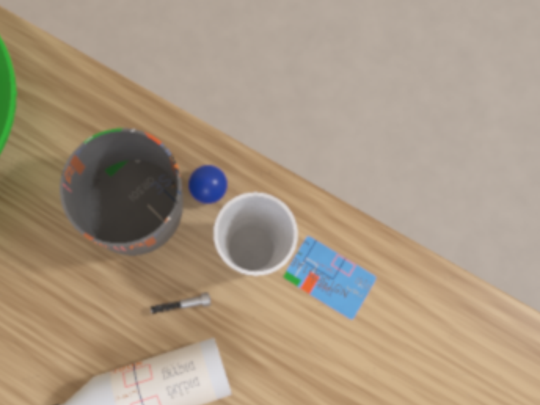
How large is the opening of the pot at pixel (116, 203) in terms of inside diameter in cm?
11.2 cm
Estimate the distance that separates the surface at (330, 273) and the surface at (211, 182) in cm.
16.2 cm
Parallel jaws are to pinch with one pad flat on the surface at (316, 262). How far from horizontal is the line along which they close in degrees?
90°
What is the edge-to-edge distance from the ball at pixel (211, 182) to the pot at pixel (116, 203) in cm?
0.8 cm
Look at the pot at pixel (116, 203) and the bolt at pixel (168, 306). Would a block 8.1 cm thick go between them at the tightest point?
Nope
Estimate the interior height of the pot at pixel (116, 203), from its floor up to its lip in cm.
9.6 cm
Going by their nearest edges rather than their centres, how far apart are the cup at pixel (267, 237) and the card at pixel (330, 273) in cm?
1.7 cm
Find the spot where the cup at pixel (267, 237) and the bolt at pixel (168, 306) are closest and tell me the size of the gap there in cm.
3.8 cm
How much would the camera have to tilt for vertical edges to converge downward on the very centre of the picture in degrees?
12°
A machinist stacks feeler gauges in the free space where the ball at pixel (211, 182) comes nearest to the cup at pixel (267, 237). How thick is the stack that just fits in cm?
3.0 cm
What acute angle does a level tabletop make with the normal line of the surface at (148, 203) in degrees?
90°
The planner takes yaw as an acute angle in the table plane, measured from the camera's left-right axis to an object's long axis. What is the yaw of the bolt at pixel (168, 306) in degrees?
12°
